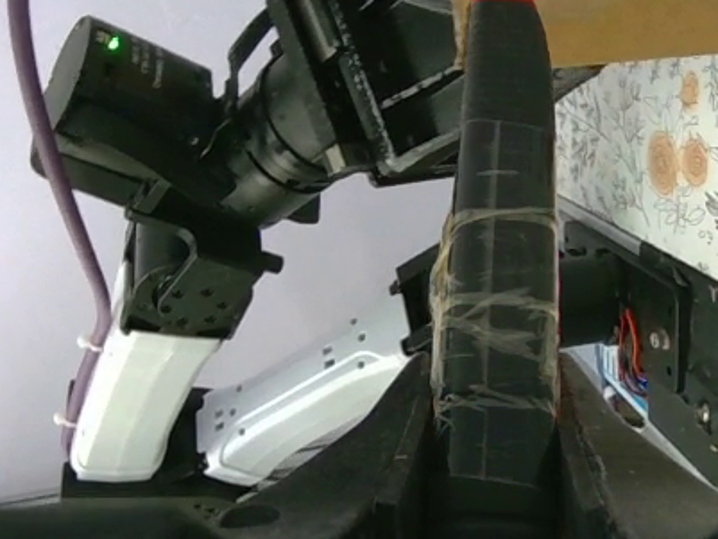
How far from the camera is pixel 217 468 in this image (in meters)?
0.564

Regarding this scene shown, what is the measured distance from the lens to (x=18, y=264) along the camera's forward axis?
808 millimetres

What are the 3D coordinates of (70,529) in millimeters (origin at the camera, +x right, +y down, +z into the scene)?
(-12, 11, 36)

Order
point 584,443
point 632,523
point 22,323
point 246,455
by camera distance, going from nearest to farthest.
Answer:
1. point 632,523
2. point 584,443
3. point 246,455
4. point 22,323

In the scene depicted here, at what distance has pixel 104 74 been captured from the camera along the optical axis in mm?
322

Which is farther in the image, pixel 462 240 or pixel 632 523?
pixel 462 240

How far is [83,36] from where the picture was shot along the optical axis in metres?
0.328

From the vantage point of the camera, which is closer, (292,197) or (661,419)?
(292,197)

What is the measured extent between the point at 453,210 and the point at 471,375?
0.028 meters

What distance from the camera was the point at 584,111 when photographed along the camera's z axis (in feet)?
1.853

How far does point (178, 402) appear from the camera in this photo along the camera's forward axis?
50.0cm

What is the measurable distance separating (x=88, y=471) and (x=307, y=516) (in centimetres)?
50.7

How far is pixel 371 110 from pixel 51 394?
0.668m

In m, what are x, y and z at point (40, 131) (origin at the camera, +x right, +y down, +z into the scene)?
(-0.123, -0.054, 0.332)

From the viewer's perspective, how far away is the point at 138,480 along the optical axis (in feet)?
1.828

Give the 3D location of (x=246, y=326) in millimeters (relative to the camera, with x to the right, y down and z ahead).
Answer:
(-113, 60, 844)

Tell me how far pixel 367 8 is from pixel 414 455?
23.1cm

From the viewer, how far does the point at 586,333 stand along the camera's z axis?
1.683ft

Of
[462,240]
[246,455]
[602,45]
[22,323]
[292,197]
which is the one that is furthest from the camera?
[22,323]

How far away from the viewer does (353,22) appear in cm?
29.1

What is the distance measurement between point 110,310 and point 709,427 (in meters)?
0.344

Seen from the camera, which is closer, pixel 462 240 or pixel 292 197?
pixel 462 240

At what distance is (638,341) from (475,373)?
0.424 meters
